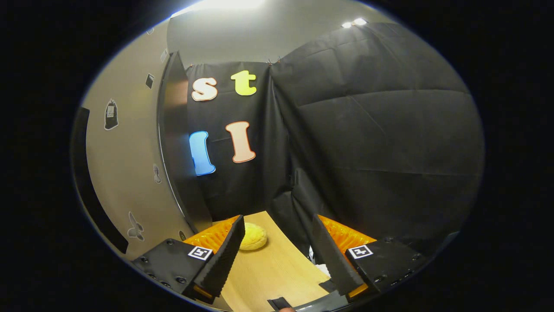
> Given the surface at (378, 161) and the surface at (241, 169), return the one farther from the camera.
The surface at (241, 169).
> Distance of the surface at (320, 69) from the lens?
23.2 in.
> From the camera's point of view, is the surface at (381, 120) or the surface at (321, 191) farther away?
The surface at (321, 191).
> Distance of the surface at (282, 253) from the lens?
17.3 in.
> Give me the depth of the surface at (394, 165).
15.5 in.
